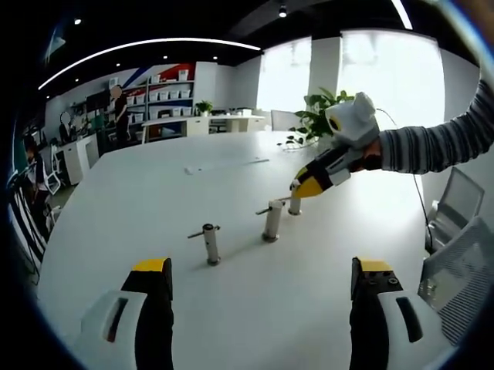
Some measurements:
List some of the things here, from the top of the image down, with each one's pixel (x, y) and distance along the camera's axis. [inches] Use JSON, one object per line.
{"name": "white storage bin", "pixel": [182, 74], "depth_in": 147.6}
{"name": "white storage bin", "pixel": [174, 94], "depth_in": 153.0}
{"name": "white storage bin", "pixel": [164, 95], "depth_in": 146.5}
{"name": "white storage bin", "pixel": [140, 99], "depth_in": 131.6}
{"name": "green potted plant", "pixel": [204, 107], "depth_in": 112.7}
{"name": "white storage bin", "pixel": [186, 111], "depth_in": 170.6}
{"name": "gray mesh chair", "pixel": [281, 120], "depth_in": 66.7}
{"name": "green potted plant", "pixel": [316, 126], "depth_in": 29.3}
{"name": "white desk", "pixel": [191, 126], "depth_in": 99.3}
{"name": "metal cylinder post", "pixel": [294, 209], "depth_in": 12.0}

